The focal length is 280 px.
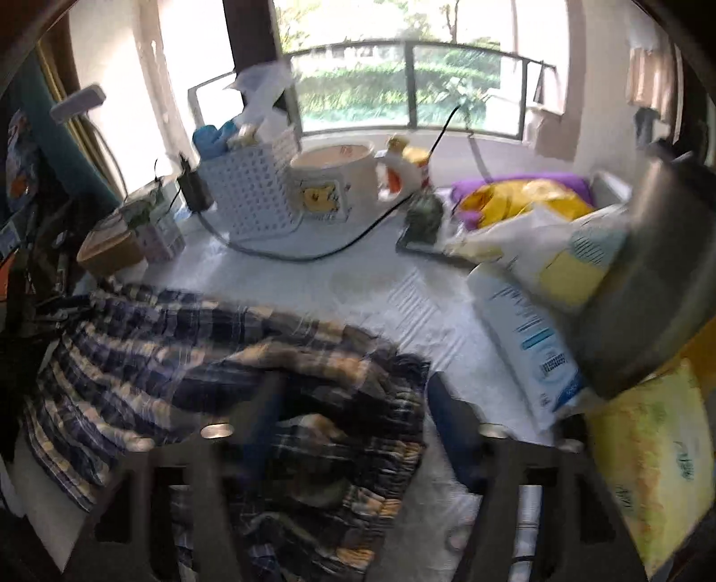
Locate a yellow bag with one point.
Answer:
(528, 197)

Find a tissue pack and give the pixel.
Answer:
[653, 465]

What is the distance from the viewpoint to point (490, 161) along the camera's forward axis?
4.837 feet

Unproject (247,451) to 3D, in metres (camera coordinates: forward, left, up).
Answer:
(0.066, 0.031, -0.041)

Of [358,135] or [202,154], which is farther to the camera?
[358,135]

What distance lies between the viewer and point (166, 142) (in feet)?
4.680

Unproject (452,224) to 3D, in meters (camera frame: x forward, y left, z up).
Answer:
(0.268, -0.101, 0.084)

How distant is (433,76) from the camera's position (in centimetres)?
123.8

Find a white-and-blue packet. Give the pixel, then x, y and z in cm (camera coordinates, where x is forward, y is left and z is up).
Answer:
(528, 349), at (15.2, -11.2, -2.8)

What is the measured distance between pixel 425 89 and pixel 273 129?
1.678 m

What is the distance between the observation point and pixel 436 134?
1475 mm

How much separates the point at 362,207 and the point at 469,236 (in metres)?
0.154

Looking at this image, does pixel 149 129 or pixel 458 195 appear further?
pixel 149 129

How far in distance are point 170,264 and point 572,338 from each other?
17.43 inches

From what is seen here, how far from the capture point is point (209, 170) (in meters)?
0.253

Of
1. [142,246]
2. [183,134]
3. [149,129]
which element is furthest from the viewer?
[183,134]

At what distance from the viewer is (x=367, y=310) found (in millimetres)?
220

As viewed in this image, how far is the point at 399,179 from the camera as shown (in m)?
0.286

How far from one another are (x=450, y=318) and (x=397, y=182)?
0.587 feet

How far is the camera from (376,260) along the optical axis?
0.259m
